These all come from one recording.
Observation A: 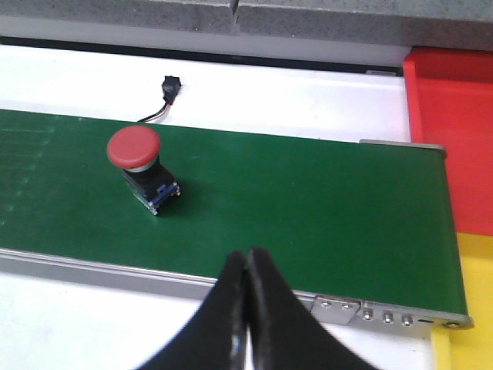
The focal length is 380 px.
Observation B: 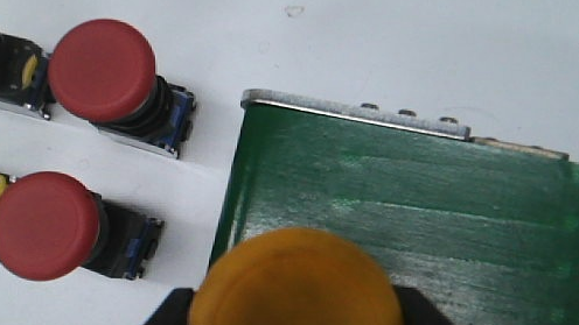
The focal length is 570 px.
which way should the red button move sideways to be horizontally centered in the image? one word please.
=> Right.
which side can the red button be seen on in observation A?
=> Left.
